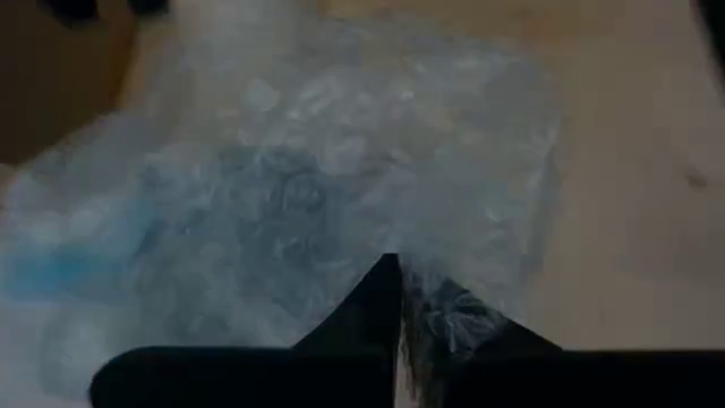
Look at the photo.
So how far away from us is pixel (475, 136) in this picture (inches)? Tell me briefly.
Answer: By my estimate, pixel (475, 136) is 9.4 inches from the camera.
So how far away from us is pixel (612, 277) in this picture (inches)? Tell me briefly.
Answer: By my estimate, pixel (612, 277) is 7.4 inches from the camera.
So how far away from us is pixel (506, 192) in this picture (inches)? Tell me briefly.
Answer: By my estimate, pixel (506, 192) is 8.7 inches from the camera.
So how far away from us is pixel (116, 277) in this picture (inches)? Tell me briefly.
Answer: By my estimate, pixel (116, 277) is 9.7 inches from the camera.
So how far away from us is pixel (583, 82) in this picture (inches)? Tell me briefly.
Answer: By my estimate, pixel (583, 82) is 9.1 inches from the camera.
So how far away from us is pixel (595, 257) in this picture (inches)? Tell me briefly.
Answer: By my estimate, pixel (595, 257) is 7.6 inches from the camera.
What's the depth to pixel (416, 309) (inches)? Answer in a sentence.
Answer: From the viewpoint of this photo, pixel (416, 309) is 3.4 inches away.
